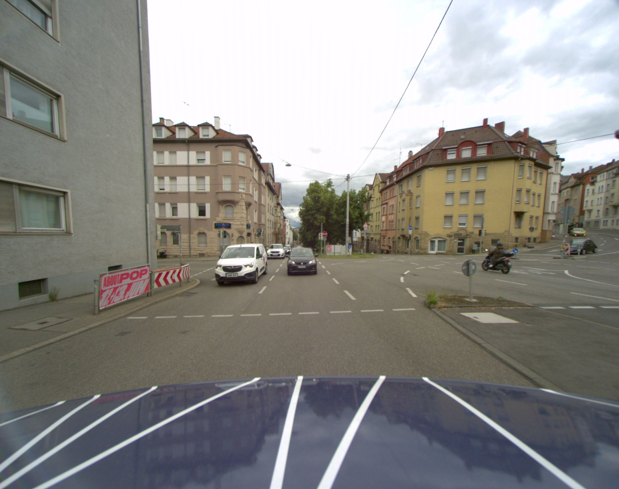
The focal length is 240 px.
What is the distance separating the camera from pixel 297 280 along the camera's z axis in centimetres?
1209

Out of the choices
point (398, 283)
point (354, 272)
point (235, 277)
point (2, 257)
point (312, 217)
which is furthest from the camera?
point (312, 217)

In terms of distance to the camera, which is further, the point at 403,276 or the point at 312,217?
the point at 312,217

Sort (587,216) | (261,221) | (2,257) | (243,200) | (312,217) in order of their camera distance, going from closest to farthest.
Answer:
(2,257) < (243,200) < (312,217) < (261,221) < (587,216)

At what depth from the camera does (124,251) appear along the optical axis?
927 centimetres

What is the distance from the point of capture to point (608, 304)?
20.4 ft

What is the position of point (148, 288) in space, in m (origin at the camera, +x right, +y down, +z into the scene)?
(-5.22, 1.44, 7.63)

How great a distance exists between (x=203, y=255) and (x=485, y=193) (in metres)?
37.8

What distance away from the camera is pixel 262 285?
1106 cm

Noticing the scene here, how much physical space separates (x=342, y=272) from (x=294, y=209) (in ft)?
105

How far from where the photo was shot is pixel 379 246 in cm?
5767

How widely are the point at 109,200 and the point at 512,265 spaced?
17.9 metres

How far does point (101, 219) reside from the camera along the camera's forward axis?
8.20m

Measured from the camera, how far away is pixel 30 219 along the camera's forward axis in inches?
247

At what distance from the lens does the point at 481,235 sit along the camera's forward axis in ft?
112

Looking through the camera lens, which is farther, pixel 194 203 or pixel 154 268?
pixel 194 203

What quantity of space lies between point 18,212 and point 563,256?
33978 mm

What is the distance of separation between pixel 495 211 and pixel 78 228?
41.2 m

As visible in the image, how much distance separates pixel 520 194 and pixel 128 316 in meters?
42.9

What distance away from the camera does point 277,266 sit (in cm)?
1822

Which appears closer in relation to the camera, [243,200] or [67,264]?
[67,264]

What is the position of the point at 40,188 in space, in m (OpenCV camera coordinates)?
(-7.14, -1.47, 6.26)

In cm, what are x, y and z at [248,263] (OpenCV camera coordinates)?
(-269, 83, 1052)
